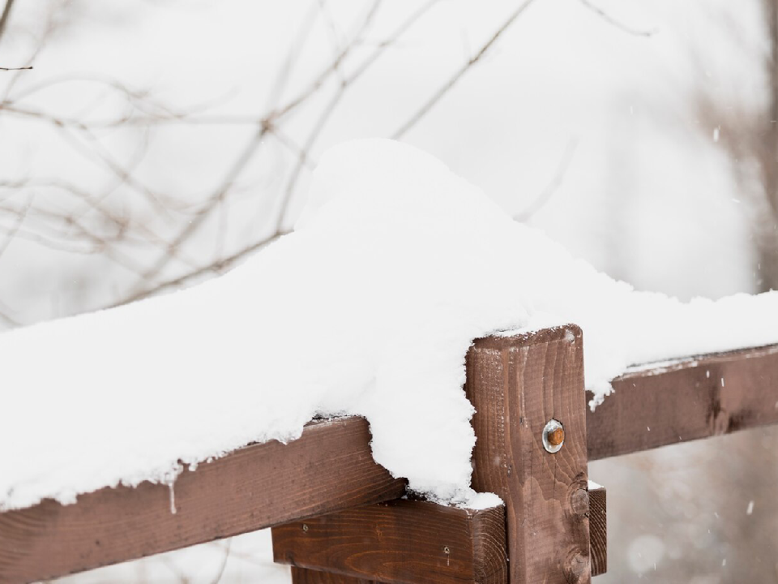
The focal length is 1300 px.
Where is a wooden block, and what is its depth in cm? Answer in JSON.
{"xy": [598, 530], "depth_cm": 113.0}
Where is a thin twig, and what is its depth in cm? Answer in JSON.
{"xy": [203, 270], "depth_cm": 175.0}
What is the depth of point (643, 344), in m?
1.181
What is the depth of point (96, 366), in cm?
97.1
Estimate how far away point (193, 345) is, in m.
1.008
